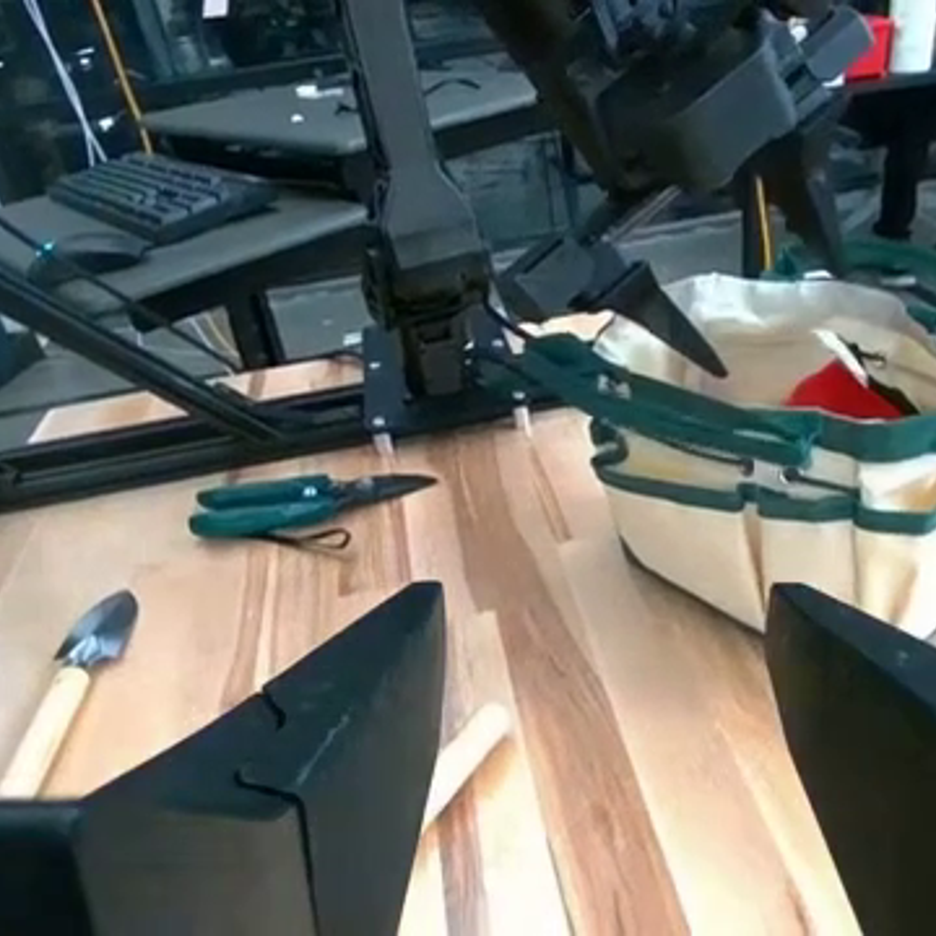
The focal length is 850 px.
### Relative to the gripper, how far over to the left or right is the handle at column 66, row 692?
0.260 meters to the left

### Relative to the gripper, how far over to the left or right is the bag at column 765, row 495?
0.084 meters to the right

### In gripper-forward terms, how far away is the handle at column 66, row 692 from the tips?
0.272 meters

### How far is it, along the gripper's heading, from the fingertips to the bag at column 765, row 495?
0.236 meters

### In the eye-in-hand camera, how far vertically is the handle at column 66, row 692 from the gripper's approach line?
0.208 meters down

